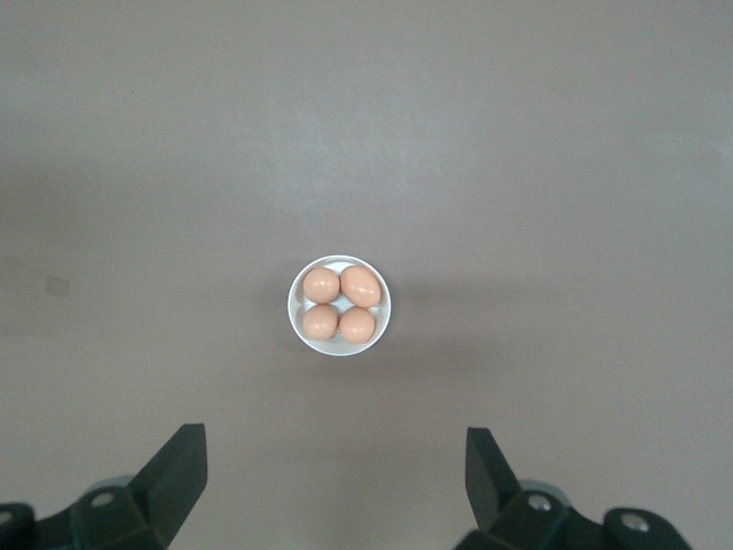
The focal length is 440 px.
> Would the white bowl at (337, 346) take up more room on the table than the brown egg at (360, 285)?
Yes
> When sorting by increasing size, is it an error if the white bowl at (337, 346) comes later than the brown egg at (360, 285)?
No
